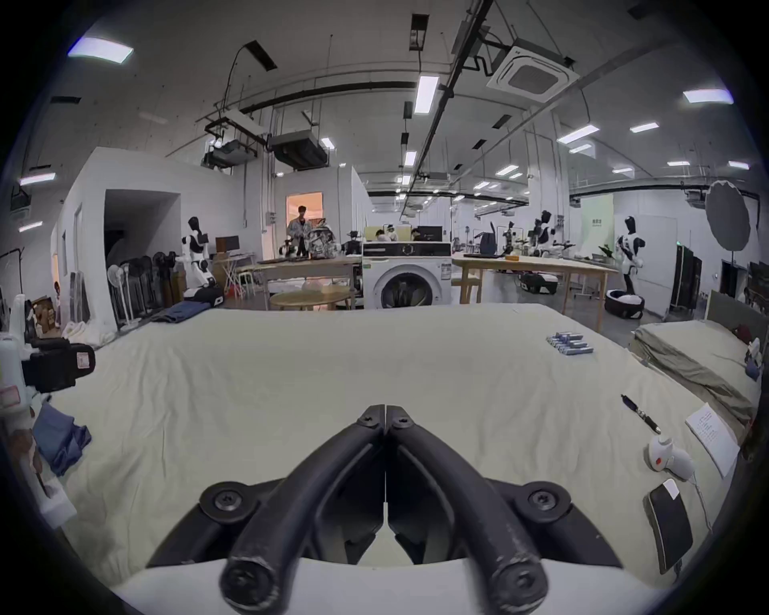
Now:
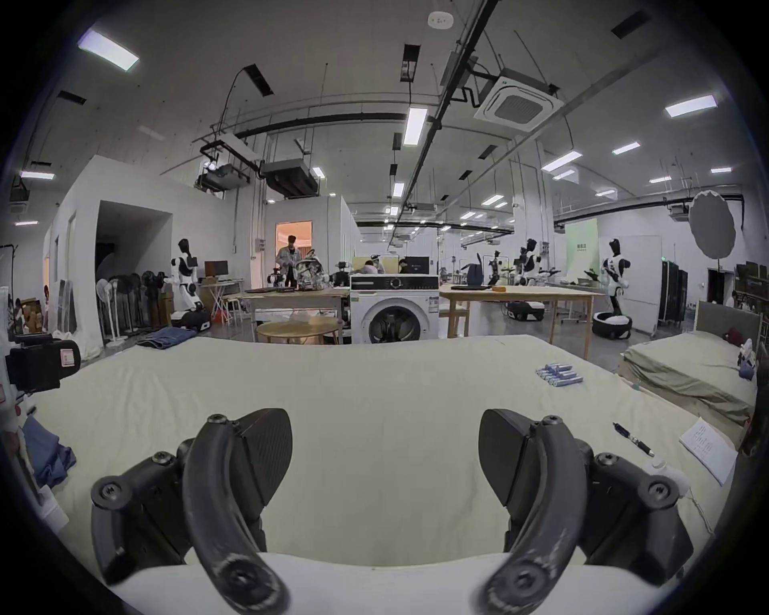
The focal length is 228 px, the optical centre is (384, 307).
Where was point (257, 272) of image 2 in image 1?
[269, 244]
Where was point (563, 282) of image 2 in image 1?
[577, 256]
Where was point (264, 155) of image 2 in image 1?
[270, 128]
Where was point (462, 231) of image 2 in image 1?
[476, 201]
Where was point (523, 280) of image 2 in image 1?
[537, 252]
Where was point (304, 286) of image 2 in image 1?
[316, 255]
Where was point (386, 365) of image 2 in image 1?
[398, 328]
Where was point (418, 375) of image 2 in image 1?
[429, 339]
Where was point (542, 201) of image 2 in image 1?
[558, 173]
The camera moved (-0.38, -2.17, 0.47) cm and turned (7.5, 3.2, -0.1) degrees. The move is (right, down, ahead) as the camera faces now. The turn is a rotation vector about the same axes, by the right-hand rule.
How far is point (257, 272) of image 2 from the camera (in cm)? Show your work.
Match in image 1: (269, 244)
Lens distortion: too large to triangulate
Depth by eye ≈ 566.9 cm
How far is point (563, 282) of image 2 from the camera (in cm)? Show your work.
Match in image 1: (577, 256)
Lens distortion: too large to triangulate
Depth by eye ≈ 378.4 cm
